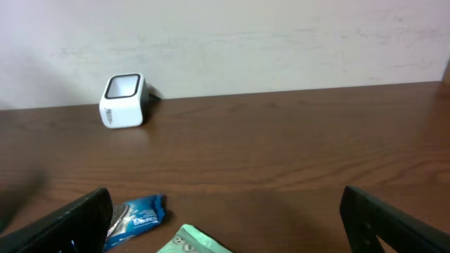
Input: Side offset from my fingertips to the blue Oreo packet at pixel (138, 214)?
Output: Looks like 10.0 cm left.
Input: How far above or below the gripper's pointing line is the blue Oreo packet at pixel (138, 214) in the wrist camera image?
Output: Move 13.4 cm down.
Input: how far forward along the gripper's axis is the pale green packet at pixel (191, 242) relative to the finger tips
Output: About 9.9 cm.
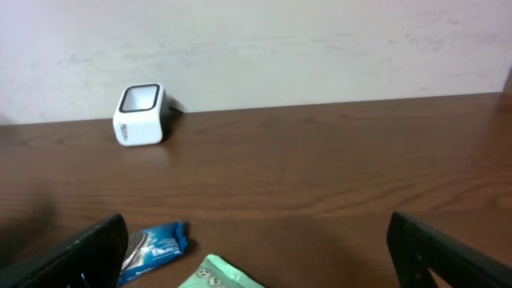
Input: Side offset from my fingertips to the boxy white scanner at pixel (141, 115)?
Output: Looks like 21.2 cm left.
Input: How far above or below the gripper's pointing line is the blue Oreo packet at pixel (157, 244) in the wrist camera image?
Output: Move 13.4 cm down.
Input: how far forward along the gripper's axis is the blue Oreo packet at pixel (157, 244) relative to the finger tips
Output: About 12.6 cm.
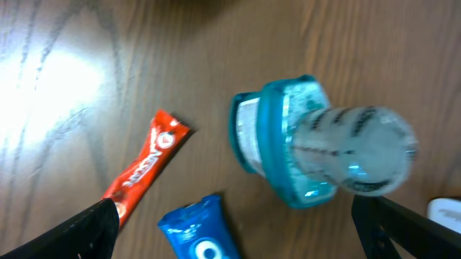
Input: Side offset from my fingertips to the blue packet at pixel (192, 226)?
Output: Looks like 3.3 cm left.
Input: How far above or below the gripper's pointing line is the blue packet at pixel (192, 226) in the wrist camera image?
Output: Move 10.1 cm down.
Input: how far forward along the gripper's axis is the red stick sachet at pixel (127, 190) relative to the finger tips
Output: About 10.0 cm.
